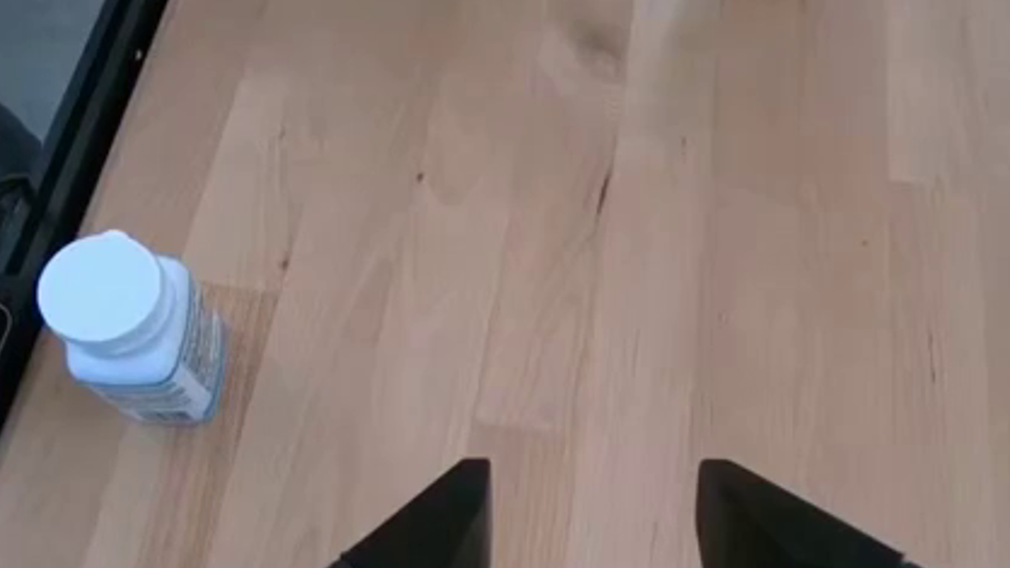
Q: To pick up the white cap at (102, 279), how wide is it across?
A) 3.9 centimetres
B) 8.3 centimetres
C) 17.7 centimetres
A: A
Q: 2 centimetres wide hole, the white bottle at (134, 325) pass or not
A) Yes
B) No
A: B
Q: what is distance between the white bottle at (134, 325) and the white cap at (102, 279)
A) 14.3 centimetres
B) 7.4 centimetres
C) 3.8 centimetres
D) 2.0 centimetres
A: D
Q: What's the distance to the white bottle at (134, 325) from the camera position?
A) 25.8 centimetres
B) 47.0 centimetres
A: A
Q: the depth at the white cap at (102, 279)?
A) 26.1 centimetres
B) 14.4 centimetres
A: A
